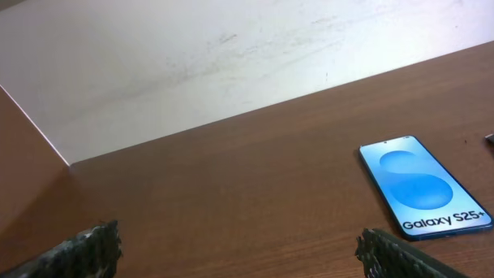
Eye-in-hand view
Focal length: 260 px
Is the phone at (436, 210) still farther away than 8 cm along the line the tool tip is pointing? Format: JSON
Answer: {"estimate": true}
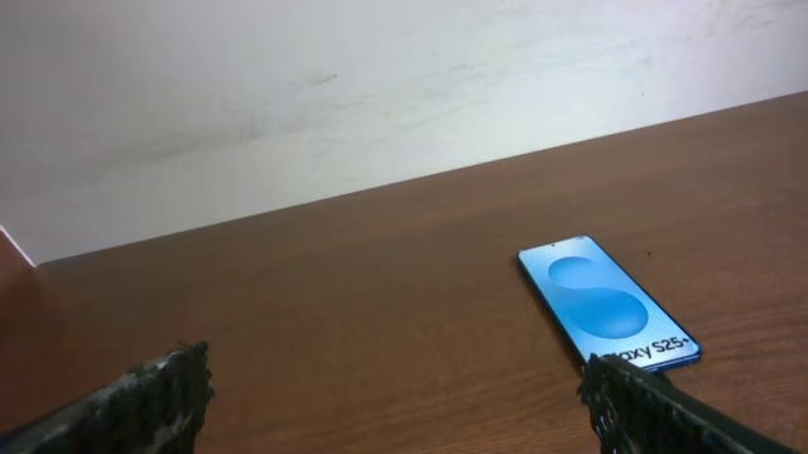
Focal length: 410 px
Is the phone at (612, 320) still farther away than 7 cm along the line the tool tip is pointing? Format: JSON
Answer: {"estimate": true}
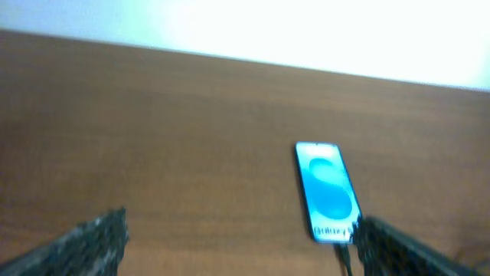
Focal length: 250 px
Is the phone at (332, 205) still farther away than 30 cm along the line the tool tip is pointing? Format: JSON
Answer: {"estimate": false}
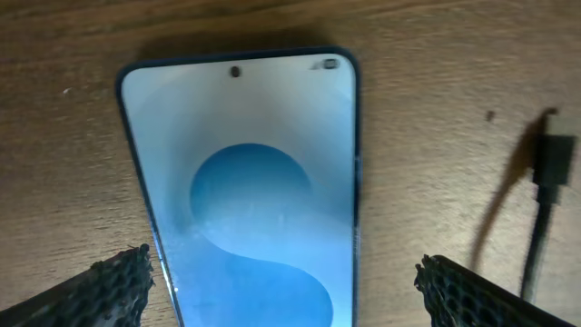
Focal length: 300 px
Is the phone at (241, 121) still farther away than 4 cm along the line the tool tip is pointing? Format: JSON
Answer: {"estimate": false}
